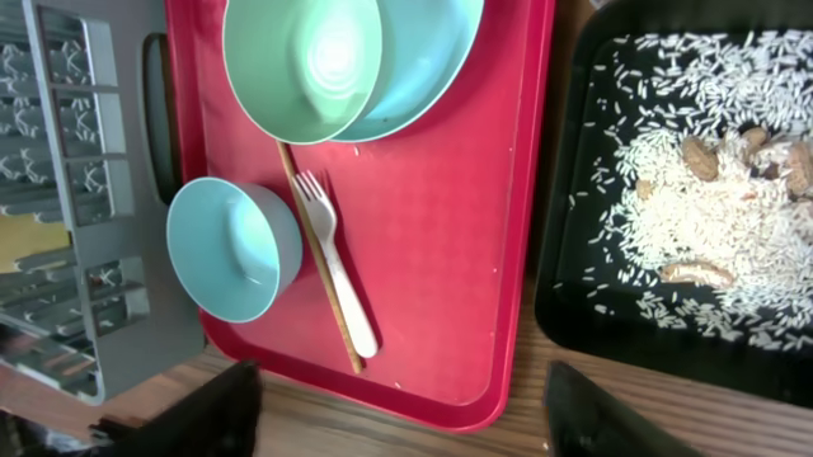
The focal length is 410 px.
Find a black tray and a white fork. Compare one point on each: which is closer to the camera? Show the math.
Black tray: at (623, 338), depth ≈ 25.3 cm
White fork: at (318, 203), depth ≈ 32.5 cm
Depths: 25.3 < 32.5
Answer: black tray
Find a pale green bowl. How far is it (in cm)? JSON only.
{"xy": [300, 43], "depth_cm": 30.1}
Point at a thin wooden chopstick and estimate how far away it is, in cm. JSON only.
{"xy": [334, 305], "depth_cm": 34.1}
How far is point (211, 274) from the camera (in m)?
0.361
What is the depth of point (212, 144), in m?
0.363
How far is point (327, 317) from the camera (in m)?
0.357
